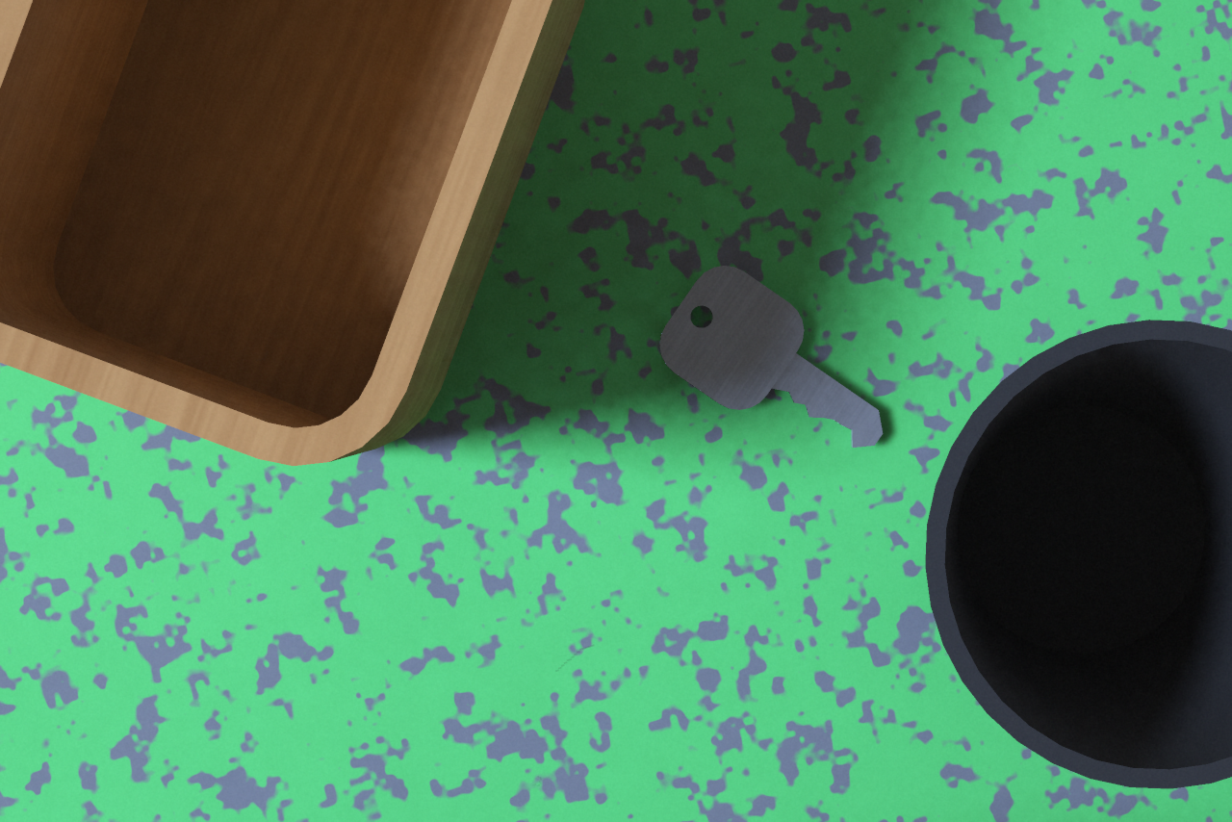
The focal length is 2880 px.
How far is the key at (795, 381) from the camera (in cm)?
51.8
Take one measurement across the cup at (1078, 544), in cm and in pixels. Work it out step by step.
Actual size ≈ 6.7 cm
Opposite edges: (1078, 335), (1078, 773)
Size in pixels = 773 - 335 = 438 px
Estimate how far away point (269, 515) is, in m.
0.519
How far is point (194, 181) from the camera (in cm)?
51.5
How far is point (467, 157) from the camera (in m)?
0.433
